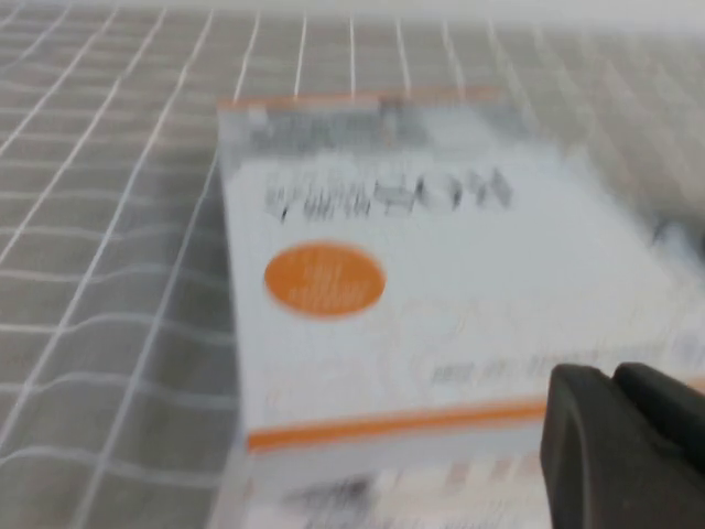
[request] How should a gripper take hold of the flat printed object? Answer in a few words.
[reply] Pinch it gently by an edge.
[request] Measure the straight-line distance from the spot at pixel <252, 110> to the point at <420, 265>.
[reply] 17.3cm
[request] the depth at the spot at pixel <252, 110>?
[reply] 40.6cm
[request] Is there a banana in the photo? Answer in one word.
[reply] No
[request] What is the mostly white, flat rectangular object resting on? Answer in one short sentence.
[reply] It is resting on a greyish surface with a grid of pale lines.
